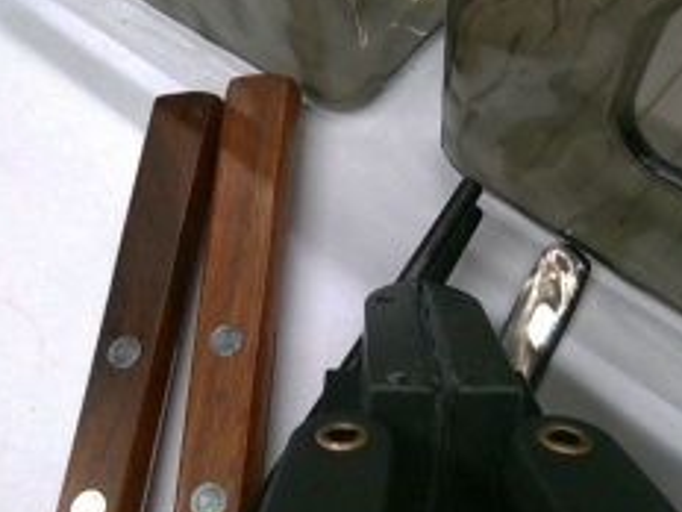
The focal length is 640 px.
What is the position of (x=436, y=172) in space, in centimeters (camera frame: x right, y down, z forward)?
(2.0, -1.8, 13.6)

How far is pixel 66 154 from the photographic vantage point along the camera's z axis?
0.151 metres

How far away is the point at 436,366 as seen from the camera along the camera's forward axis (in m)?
0.075

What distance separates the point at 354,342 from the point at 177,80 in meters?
0.081

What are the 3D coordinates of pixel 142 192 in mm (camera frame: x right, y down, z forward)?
(-40, -13, 130)

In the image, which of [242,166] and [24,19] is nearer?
[242,166]

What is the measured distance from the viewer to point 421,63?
150 millimetres

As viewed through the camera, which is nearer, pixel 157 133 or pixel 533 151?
pixel 533 151

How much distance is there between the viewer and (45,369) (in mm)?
124

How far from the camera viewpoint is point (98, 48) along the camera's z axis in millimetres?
167

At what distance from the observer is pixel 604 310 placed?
4.54 inches

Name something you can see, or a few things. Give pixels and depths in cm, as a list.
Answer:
- thin black chopstick (445, 233): 11.6 cm

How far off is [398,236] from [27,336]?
0.253 feet

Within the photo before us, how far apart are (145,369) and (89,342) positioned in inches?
0.82

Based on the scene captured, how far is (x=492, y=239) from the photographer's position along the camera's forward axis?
125mm

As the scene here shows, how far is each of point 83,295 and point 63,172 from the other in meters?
0.034

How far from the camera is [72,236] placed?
13.9cm
